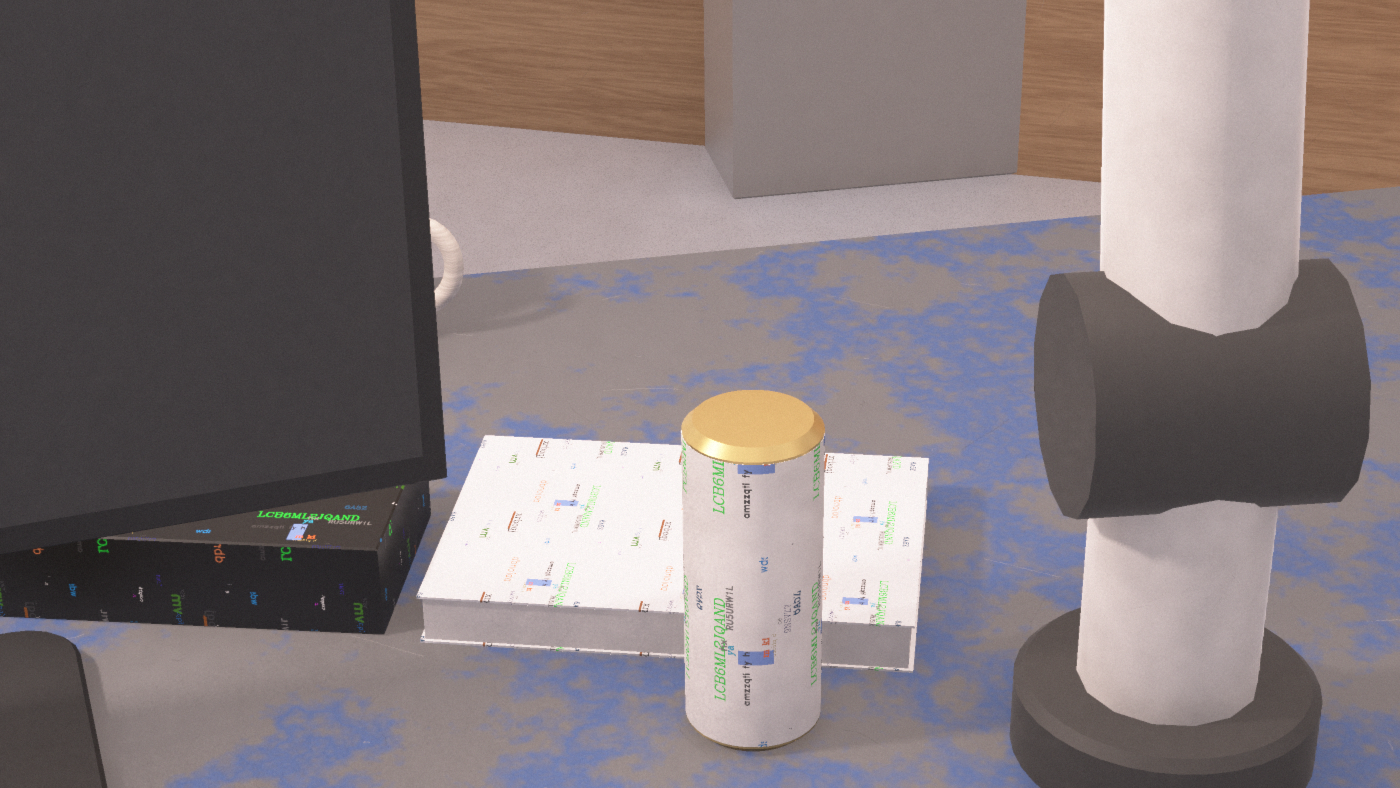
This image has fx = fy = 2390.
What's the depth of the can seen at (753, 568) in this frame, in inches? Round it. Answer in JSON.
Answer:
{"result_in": 35}
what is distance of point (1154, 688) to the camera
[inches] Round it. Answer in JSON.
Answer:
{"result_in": 34}
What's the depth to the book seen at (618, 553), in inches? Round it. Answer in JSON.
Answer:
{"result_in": 40}
